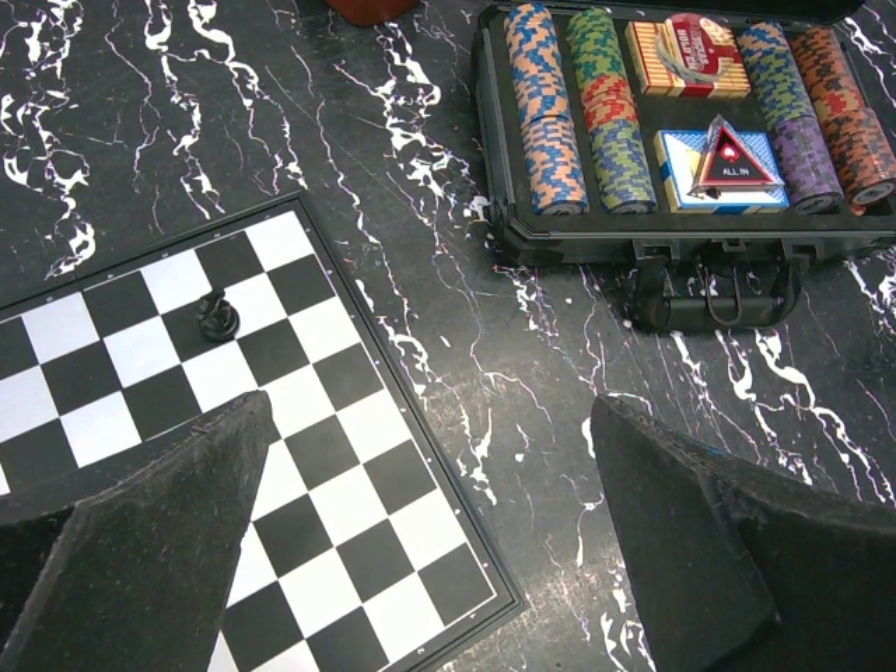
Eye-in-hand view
**Please say if the triangular token at pixel (730, 167) is on the left or right of the tool.**
Easy: right.

**What direction, left or right, puts the gripper in line with the black pawn?**
Easy: left.

**What's the approach-axis offset to the black pawn from the fingertips? Roughly is fine.**
Still 14 cm.

**Is the chessboard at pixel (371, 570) left or right of the gripper, and by how much? Roughly is fine.**
Roughly 4 cm to the left.

**Estimate how much forward motion is left before the fingertips come level with the case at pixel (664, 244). Roughly is fine.**
22 cm along the approach axis.

**Determine if the case is positioned left of the end effector. Return a boolean.**
False

**Suppose you drive the end effector forward by 3 cm. Would you still come up short of the chessboard? Return a boolean.**
False

